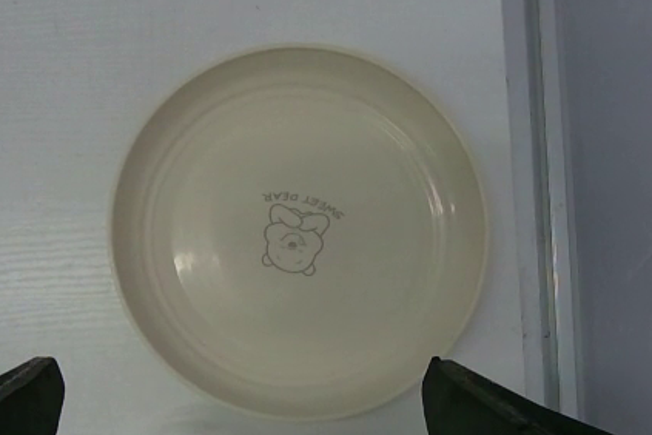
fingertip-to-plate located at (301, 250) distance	0.193 meters
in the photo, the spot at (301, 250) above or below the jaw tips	above
